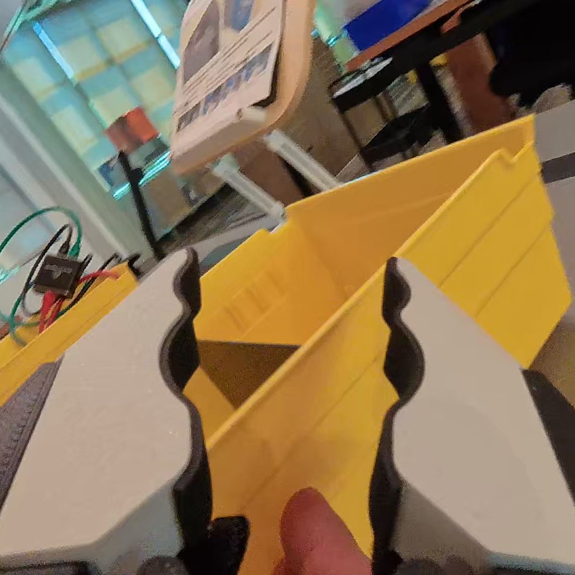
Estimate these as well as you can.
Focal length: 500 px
Judging from the image, how far is the document stand seen at <242, 21> from the small black switch seen at <57, 273>?
Answer:
16.1 inches
What is the depth value of the small black switch seen at <57, 273>?
Answer:
27.6 inches
Is the spot at <183, 64> further back in the scene than the document stand seen at <242, 21>? Return a boolean.
Answer:
true
